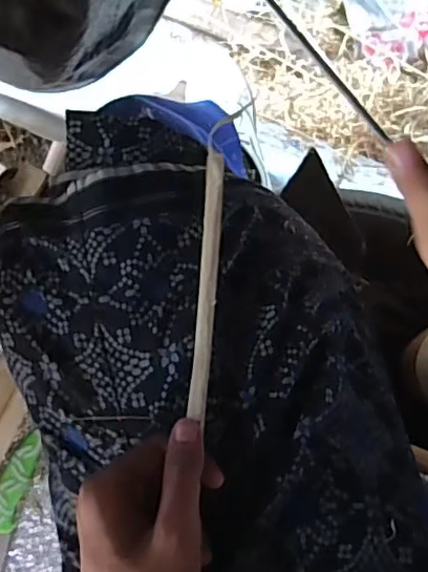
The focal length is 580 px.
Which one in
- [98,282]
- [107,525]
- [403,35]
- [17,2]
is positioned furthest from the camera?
[403,35]

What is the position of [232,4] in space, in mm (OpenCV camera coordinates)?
(33, -496, 1002)

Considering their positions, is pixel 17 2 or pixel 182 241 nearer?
pixel 182 241

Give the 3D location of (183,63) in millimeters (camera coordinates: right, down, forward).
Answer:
(-51, -374, 963)

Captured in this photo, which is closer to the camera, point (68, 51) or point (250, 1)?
point (68, 51)

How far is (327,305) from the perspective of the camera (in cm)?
37.6

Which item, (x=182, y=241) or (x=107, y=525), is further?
(x=182, y=241)

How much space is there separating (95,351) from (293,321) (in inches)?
4.66

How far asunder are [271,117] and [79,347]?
709 mm

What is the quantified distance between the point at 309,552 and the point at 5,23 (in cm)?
54.8

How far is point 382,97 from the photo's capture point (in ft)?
3.02

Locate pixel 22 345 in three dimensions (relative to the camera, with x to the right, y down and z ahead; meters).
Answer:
(-0.114, 0.035, 0.358)

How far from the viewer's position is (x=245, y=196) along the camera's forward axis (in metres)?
0.39

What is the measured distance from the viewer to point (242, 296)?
362 millimetres

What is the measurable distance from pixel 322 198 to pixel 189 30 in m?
0.58

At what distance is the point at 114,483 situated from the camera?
30.0 centimetres

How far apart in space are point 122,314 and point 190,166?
0.11 metres

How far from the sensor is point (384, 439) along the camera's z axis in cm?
35.5

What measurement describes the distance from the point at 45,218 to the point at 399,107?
0.73 meters

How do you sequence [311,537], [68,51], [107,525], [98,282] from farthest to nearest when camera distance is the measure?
[68,51] > [98,282] > [311,537] > [107,525]

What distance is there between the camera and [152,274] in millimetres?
354

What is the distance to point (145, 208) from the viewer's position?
357 millimetres

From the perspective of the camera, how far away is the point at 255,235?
37.9 centimetres
